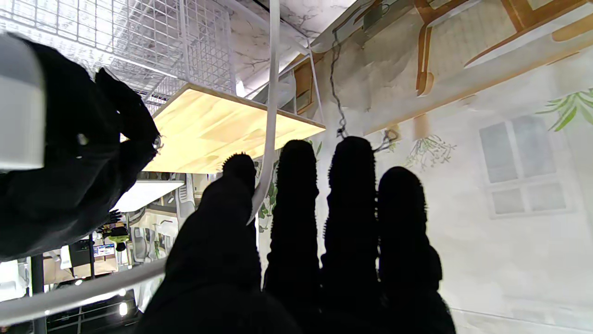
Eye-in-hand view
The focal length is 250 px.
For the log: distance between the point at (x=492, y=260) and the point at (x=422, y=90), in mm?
Just about 335 mm.
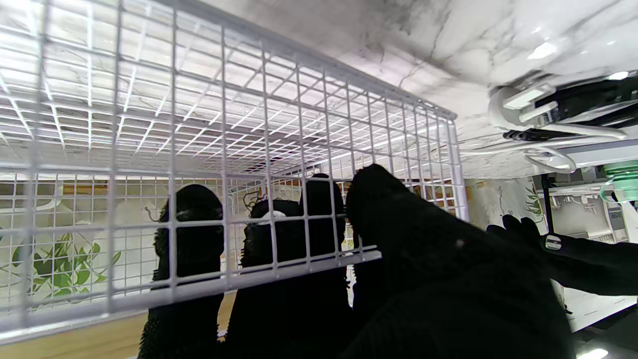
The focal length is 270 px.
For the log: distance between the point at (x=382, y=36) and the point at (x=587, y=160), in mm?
Just about 760 mm.
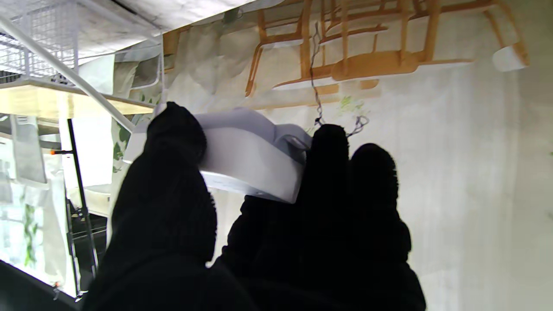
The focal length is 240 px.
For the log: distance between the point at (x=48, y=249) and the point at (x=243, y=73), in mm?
Just about 1714 mm.
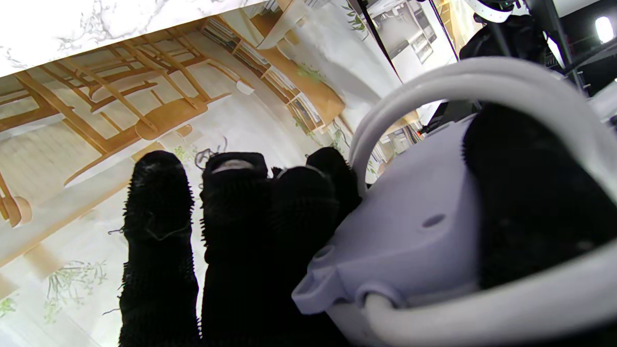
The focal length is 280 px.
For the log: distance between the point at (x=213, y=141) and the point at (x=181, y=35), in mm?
Just about 376 mm.
